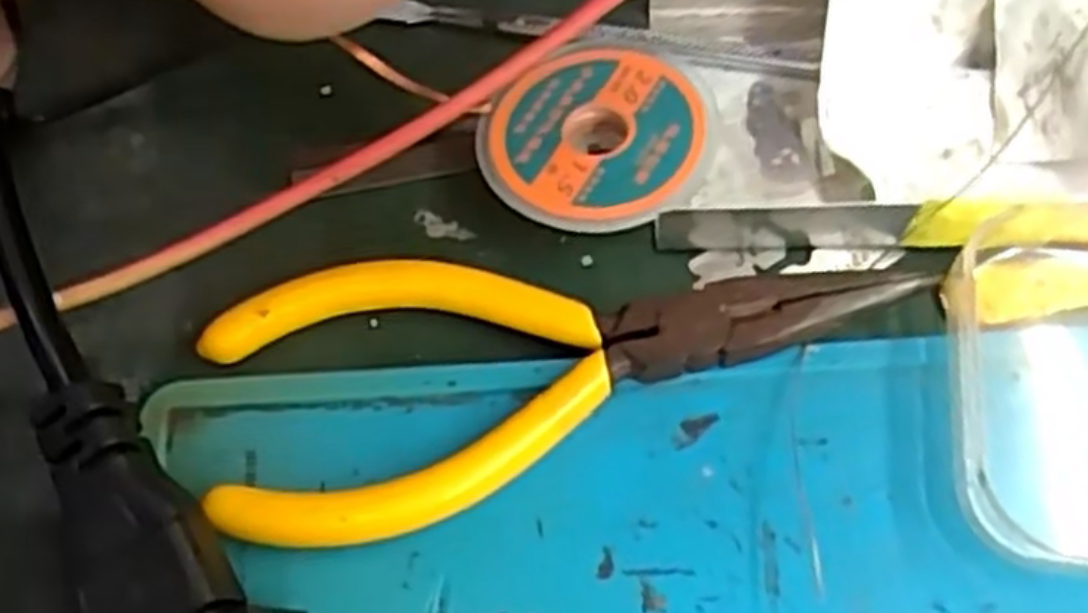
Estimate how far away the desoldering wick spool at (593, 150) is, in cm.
20.5
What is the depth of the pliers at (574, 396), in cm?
18.8
